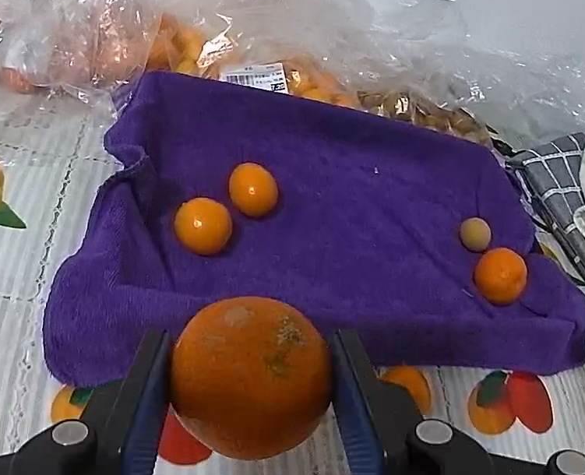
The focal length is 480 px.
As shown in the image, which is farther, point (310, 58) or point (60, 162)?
point (310, 58)

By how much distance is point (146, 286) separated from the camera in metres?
0.24

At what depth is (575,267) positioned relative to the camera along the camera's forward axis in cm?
43.0

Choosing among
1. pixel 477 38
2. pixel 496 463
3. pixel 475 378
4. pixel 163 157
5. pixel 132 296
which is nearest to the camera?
pixel 496 463

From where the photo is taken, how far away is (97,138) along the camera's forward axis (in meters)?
0.33

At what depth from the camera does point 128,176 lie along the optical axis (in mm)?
258

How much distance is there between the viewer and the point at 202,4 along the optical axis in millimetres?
381

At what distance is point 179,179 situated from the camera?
32.4cm

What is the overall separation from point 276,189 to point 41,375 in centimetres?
18.6

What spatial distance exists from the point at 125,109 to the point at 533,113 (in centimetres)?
41.6

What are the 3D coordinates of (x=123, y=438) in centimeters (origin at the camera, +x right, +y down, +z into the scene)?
(-2.9, 3.5, 7.4)

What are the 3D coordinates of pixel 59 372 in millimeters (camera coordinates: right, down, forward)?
(-112, 67, 208)

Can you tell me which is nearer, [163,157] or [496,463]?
[496,463]

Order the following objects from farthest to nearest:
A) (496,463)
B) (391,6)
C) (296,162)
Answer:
(391,6) → (296,162) → (496,463)

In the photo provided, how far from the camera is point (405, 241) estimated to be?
359mm

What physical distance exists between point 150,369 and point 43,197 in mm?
232

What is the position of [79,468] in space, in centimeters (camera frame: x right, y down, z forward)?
(-3.5, 4.0, 6.9)

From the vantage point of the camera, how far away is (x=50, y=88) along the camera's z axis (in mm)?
328

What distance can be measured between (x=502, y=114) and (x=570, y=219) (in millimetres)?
154

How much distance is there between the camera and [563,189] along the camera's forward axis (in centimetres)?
45.0

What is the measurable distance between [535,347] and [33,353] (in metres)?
0.32

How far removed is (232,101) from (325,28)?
131 mm

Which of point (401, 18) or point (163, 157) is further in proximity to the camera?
point (401, 18)
